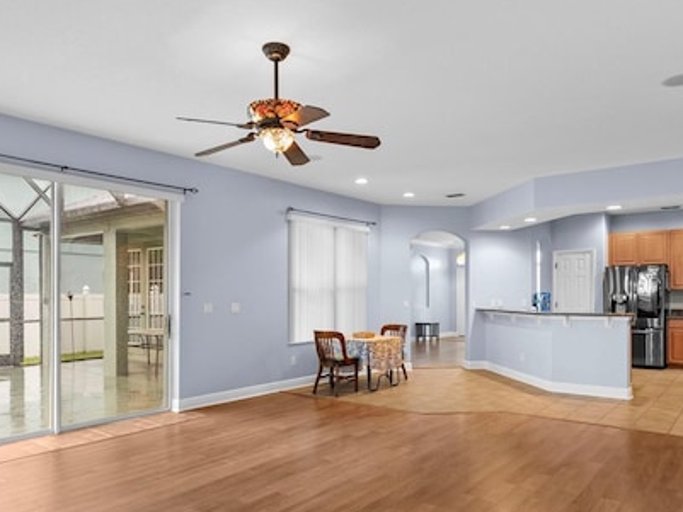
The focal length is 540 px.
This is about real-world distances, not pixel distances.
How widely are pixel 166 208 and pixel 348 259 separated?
3.23 meters

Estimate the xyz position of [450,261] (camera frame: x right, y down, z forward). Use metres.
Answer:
(3.20, 0.18, 15.70)

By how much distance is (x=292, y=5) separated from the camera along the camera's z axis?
301 cm

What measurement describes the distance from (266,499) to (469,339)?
6.47 meters

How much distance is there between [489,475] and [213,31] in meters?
3.46

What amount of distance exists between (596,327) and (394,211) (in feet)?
12.8

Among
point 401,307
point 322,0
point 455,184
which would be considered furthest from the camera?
point 401,307

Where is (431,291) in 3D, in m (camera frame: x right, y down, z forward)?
(2.56, 1.04, 15.10)

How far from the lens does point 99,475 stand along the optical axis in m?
3.84

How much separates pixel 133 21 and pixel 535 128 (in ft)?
11.7

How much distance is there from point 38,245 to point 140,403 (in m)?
2.00

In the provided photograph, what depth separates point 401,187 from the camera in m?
7.90

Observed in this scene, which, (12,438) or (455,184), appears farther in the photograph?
(455,184)

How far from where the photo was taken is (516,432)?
16.0ft

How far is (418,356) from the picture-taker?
1073 centimetres

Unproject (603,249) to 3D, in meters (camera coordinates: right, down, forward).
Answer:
(4.63, -0.10, 9.44)

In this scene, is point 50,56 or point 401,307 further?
point 401,307

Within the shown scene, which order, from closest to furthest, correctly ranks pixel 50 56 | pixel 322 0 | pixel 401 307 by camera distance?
pixel 322 0 < pixel 50 56 < pixel 401 307

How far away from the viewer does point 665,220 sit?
9215 mm

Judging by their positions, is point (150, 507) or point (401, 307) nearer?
point (150, 507)

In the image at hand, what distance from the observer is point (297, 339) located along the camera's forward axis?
758cm

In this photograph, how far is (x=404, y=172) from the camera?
6.93 meters

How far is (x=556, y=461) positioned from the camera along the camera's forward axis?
4024 millimetres
